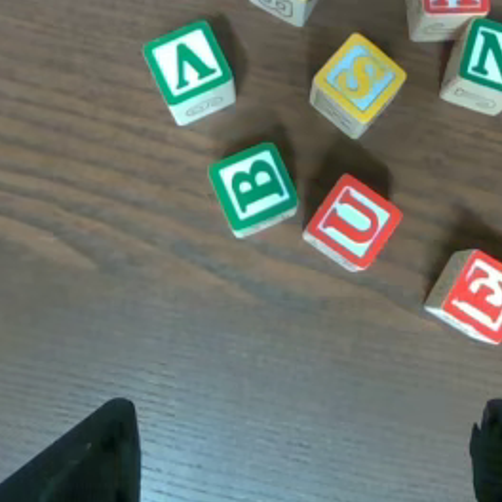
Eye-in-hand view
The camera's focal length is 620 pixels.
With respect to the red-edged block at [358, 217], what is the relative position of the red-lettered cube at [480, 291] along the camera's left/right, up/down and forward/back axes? Right 5.0 centimeters / down 3.1 centimeters / back 0.1 centimeters.
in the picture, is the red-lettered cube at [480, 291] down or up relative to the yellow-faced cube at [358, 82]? Down.
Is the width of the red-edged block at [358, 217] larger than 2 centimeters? Yes.
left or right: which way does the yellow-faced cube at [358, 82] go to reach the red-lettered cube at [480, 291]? Right.
